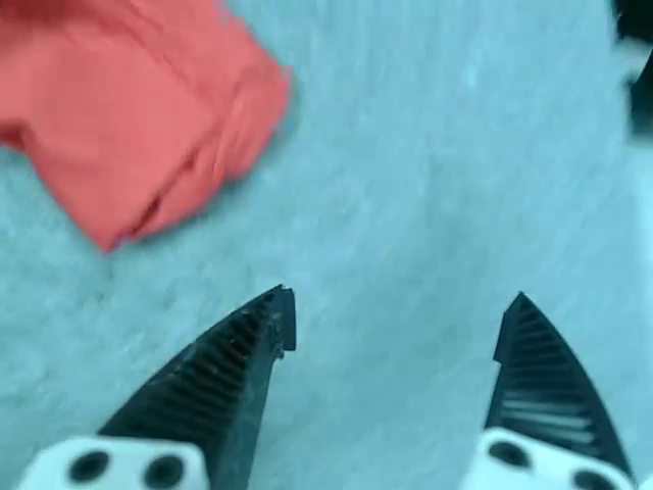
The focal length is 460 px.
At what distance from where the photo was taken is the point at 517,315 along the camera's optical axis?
4.56 inches

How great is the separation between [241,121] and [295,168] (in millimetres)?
46

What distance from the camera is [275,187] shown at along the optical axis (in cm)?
24.6

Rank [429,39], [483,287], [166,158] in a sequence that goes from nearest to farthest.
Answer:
1. [166,158]
2. [429,39]
3. [483,287]

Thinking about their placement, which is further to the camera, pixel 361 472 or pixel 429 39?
pixel 361 472

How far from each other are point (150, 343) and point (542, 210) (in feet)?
0.851

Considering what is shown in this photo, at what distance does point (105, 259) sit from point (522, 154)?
0.822 ft

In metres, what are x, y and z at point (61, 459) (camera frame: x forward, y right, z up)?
(0.072, -0.040, -0.034)

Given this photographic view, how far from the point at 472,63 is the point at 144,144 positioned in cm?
18.5

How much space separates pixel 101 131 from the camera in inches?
7.63

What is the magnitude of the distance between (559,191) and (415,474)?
0.744 ft

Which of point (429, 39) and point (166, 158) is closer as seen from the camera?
point (166, 158)

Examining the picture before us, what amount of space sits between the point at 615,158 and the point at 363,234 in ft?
0.636

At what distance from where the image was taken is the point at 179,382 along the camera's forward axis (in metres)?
0.095

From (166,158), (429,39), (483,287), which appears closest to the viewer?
(166,158)

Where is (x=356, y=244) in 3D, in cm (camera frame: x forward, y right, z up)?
(27.2, 2.1, -0.3)

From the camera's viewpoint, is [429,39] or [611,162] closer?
[429,39]

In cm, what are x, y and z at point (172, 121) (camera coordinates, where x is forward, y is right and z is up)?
(20.0, -6.4, 5.0)

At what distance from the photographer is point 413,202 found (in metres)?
0.277

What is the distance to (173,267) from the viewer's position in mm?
240

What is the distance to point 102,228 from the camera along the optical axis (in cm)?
20.0

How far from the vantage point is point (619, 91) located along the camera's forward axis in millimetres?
308

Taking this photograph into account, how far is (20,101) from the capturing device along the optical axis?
0.186 metres
